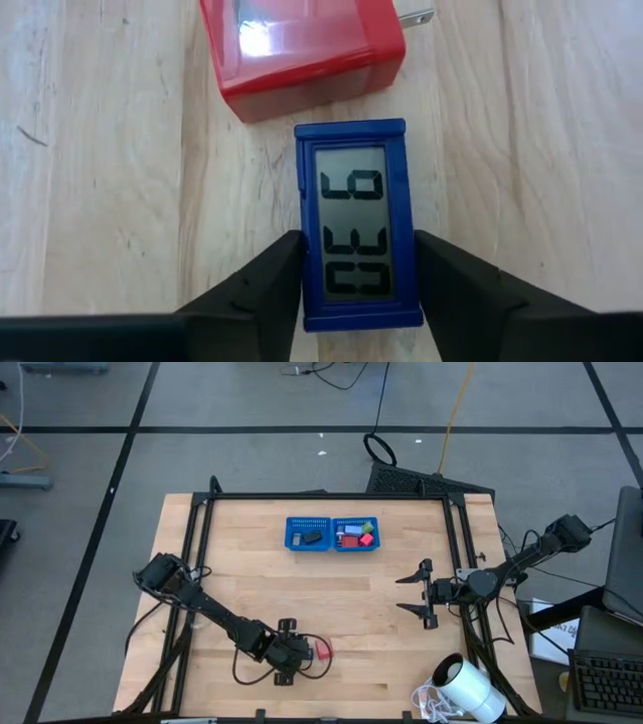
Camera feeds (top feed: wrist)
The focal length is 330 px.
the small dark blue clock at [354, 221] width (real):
3.3 cm
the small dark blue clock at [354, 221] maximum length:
6.1 cm
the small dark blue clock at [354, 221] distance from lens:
9.7 cm
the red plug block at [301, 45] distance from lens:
9.8 cm
